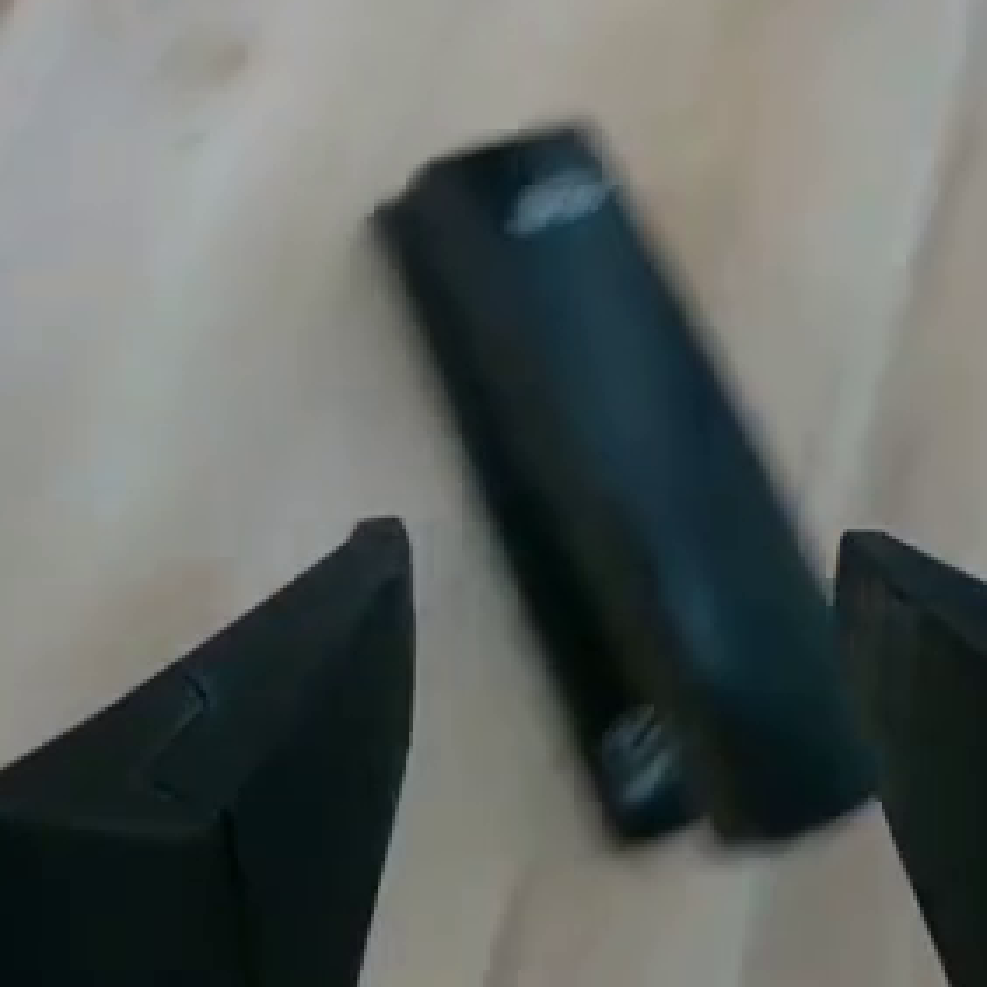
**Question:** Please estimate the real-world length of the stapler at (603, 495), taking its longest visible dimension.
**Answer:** Probably 0.103m.

